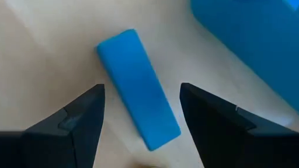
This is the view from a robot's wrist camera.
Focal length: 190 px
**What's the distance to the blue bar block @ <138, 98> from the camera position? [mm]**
The distance from the camera to the blue bar block @ <138, 98> is 121 millimetres.

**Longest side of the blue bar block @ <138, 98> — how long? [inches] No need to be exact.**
In real life, the blue bar block @ <138, 98> is about 3 inches long.

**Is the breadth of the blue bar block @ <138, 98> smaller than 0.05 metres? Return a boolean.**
True

